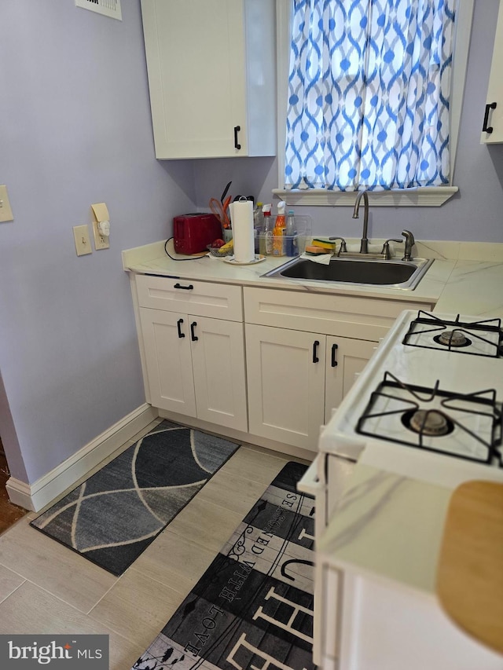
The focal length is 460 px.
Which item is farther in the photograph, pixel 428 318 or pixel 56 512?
pixel 56 512

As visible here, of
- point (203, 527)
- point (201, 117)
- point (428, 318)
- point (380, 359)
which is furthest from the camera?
point (201, 117)

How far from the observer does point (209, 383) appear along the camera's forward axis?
7.56ft

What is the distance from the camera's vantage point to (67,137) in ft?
6.30

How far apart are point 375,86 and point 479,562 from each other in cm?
207

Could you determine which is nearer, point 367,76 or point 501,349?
point 501,349

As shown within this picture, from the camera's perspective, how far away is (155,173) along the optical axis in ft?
7.93

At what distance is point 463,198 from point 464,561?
73.9 inches

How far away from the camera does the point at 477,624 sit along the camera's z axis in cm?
52

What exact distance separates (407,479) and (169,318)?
1733 mm

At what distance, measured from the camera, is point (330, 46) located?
2096mm

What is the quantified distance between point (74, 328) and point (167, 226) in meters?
0.83

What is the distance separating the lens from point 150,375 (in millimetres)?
2504

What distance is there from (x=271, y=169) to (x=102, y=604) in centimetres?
211

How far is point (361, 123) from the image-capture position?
2143 mm

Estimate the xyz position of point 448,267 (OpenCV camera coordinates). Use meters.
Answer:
(0.89, -0.30, 2.05)

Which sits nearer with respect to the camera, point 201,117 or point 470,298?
point 470,298

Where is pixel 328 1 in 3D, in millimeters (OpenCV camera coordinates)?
(343, -1491, 2041)

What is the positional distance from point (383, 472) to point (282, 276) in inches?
57.1

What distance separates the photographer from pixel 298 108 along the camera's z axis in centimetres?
225

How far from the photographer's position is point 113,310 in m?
2.28

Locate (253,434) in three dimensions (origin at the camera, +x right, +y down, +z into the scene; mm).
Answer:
(10, 504, 2301)

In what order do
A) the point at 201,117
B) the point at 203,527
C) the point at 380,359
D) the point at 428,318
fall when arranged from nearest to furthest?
the point at 380,359
the point at 428,318
the point at 203,527
the point at 201,117
